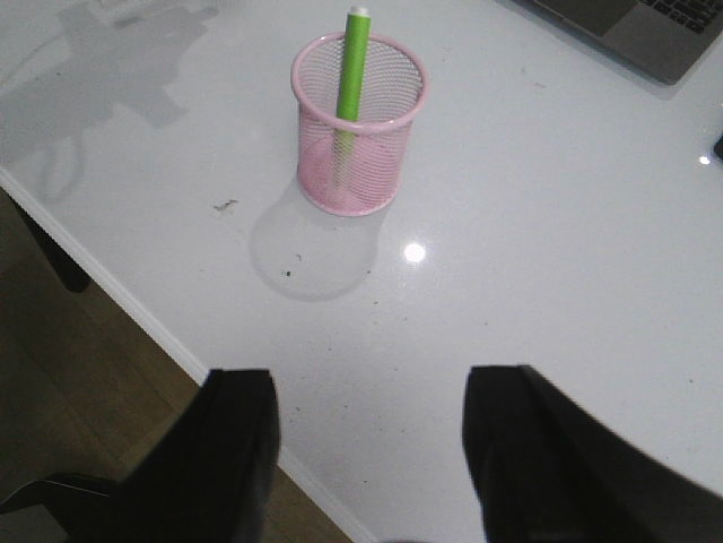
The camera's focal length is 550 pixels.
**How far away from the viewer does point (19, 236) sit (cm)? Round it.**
124 cm

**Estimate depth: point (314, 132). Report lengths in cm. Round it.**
36 cm

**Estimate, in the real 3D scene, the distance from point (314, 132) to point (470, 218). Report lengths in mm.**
146 mm

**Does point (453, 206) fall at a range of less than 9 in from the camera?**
no

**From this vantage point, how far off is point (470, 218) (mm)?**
432 mm

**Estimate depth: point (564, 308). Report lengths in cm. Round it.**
40 cm

